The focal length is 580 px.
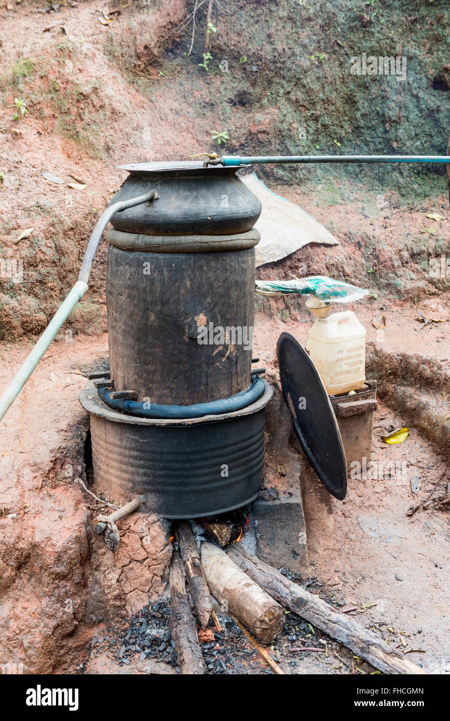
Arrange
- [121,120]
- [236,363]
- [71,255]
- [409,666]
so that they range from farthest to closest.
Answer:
[121,120] > [71,255] > [236,363] > [409,666]

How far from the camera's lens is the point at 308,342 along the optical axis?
4.75 meters

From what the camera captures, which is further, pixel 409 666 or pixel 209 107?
pixel 209 107

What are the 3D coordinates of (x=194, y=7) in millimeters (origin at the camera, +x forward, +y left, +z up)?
(7461, 387, 4544)

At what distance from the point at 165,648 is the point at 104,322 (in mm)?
3238

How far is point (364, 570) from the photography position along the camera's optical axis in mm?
4164

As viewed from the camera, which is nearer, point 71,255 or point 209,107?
point 71,255

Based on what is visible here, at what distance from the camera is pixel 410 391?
5.49m

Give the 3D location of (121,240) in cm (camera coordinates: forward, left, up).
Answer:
(342, 61, 70)

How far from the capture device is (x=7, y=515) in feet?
11.2

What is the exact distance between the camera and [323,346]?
4.61 m

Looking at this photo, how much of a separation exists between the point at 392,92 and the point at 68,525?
684 centimetres

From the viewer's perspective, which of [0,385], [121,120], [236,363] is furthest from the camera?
[121,120]

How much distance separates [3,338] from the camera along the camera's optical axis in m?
5.14

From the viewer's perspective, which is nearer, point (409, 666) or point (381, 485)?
point (409, 666)

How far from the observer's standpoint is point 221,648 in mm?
3180

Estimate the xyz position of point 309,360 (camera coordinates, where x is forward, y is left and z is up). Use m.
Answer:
(4.05, -0.59, 0.00)

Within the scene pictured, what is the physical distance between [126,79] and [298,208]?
9.02ft

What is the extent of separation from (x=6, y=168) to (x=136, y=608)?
4335 millimetres

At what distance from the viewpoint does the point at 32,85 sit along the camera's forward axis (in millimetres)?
6254

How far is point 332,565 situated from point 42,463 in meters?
2.17

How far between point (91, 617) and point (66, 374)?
206 centimetres

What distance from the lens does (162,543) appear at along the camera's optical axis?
3584mm
